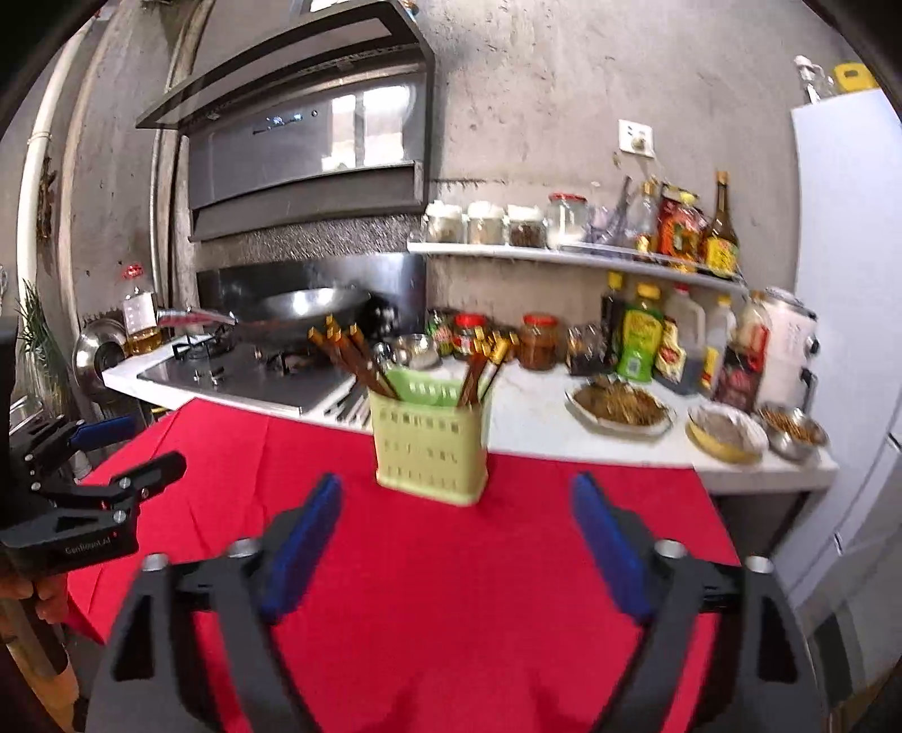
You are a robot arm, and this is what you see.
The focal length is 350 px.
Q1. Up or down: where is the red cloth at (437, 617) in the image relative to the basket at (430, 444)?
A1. down

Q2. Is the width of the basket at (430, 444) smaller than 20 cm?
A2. yes

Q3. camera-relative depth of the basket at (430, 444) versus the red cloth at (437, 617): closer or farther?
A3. farther

